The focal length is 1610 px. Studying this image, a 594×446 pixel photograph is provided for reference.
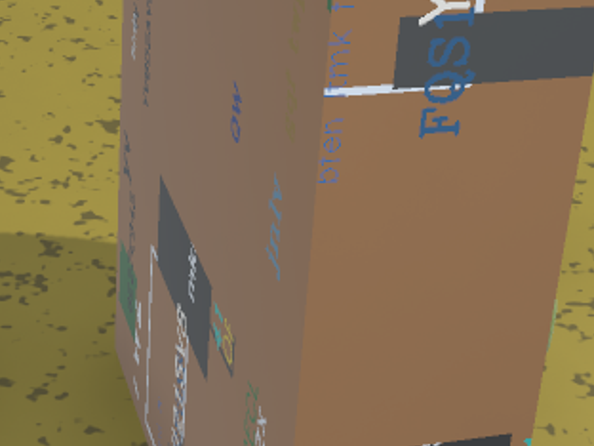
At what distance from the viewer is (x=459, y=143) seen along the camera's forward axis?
0.315 m

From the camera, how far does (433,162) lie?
0.315m

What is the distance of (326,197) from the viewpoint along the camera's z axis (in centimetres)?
31.2

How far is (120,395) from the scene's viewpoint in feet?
1.714

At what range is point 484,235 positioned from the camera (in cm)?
32.8

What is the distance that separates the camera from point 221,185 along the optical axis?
15.05 inches
